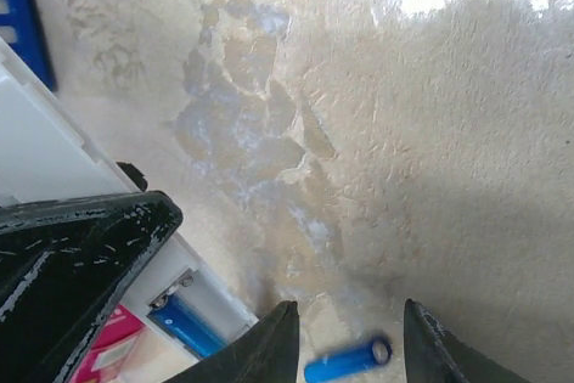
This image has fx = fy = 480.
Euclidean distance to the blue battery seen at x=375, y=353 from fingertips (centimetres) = 3
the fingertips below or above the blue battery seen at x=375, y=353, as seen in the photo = above
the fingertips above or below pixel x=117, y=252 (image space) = below
